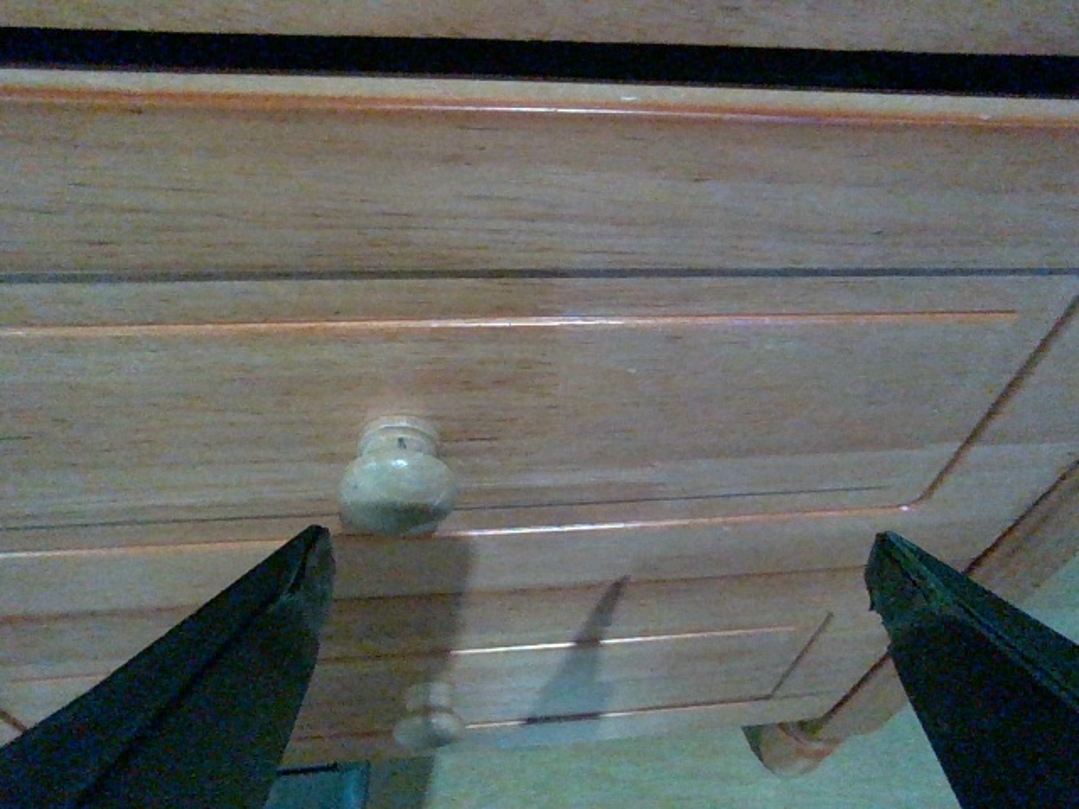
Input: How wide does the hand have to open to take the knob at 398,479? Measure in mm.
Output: About 22mm.
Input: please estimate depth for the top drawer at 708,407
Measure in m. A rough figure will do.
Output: About 0.15m.
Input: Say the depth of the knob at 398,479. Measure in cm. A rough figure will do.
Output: About 13cm.
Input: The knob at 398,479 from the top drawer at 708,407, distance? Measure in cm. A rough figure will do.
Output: About 7cm.
